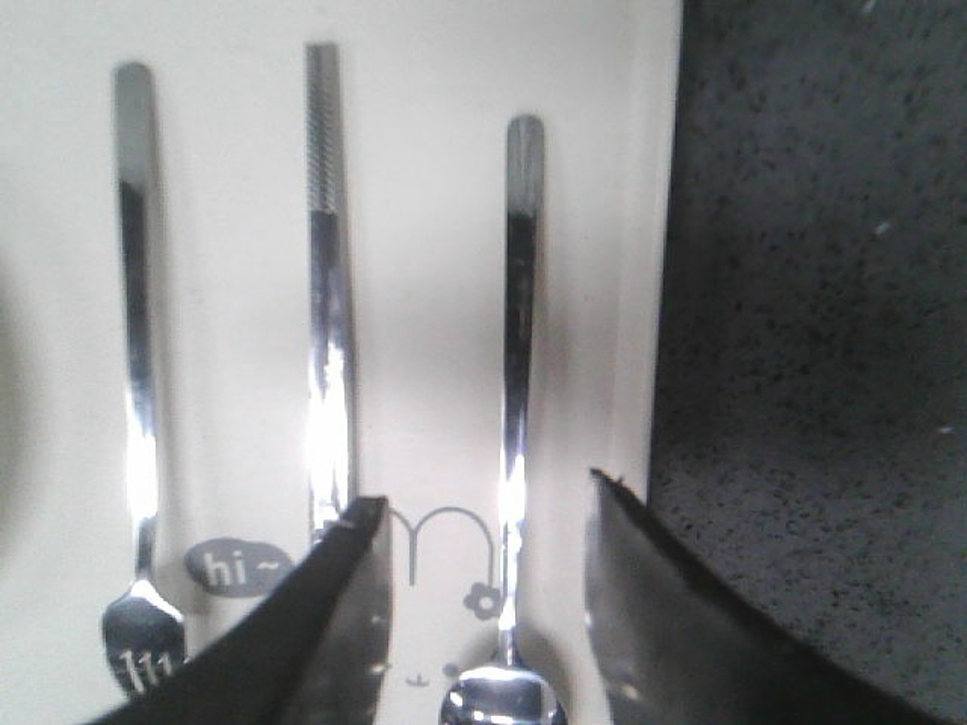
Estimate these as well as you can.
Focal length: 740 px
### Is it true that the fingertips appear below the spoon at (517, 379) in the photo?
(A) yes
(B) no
A

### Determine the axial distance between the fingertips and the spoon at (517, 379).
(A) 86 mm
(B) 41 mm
A

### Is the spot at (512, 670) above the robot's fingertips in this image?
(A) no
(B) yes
A

